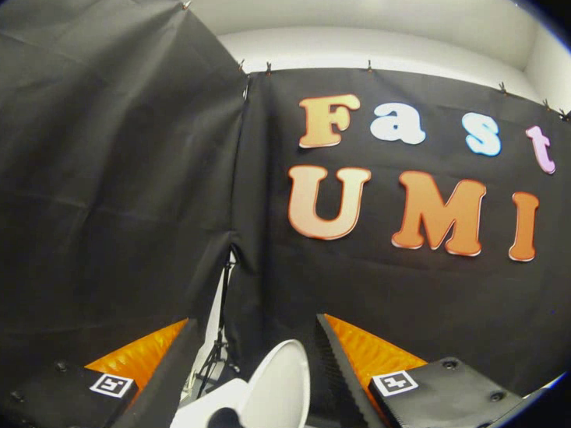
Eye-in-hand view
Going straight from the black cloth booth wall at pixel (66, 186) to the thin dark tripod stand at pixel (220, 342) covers 117.6 cm.
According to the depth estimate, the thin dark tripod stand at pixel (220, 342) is 118.1 cm from the camera.
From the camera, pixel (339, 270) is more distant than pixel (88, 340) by 46.8 cm.
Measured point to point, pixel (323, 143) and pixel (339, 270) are 63.1 cm apart.
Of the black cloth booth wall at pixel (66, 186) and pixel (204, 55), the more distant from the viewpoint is pixel (204, 55).
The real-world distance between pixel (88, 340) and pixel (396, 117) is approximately 155.6 cm.
